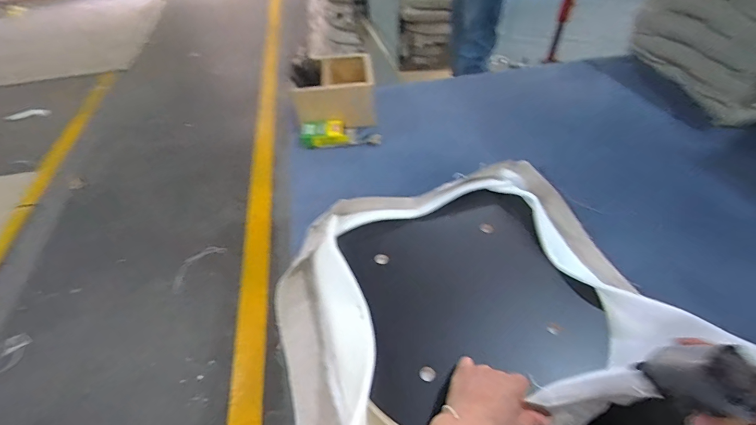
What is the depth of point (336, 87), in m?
1.024
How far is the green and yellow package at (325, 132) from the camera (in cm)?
103.4
